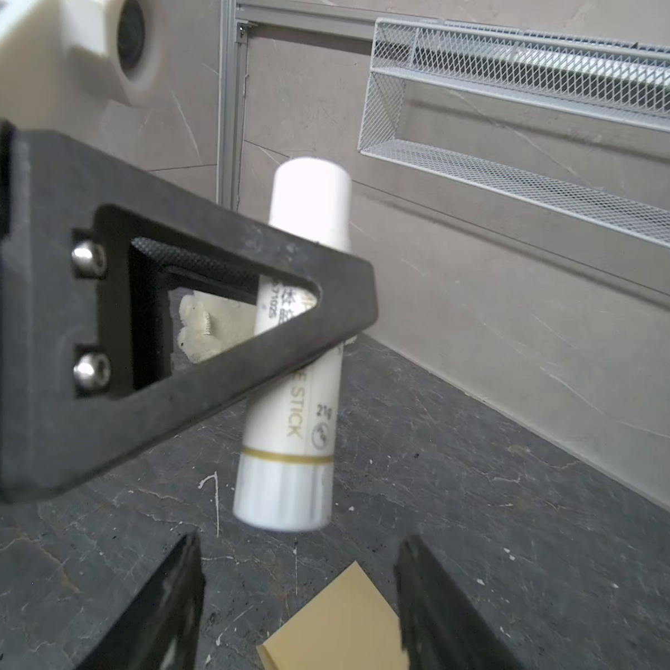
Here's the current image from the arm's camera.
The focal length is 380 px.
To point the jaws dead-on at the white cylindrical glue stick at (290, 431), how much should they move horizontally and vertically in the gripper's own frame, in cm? Move 0.2 cm to the left and 2.7 cm up.
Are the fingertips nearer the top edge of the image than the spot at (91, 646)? Yes.
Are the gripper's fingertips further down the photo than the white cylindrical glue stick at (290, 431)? Yes.
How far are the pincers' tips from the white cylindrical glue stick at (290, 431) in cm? I estimate 2.9 cm.
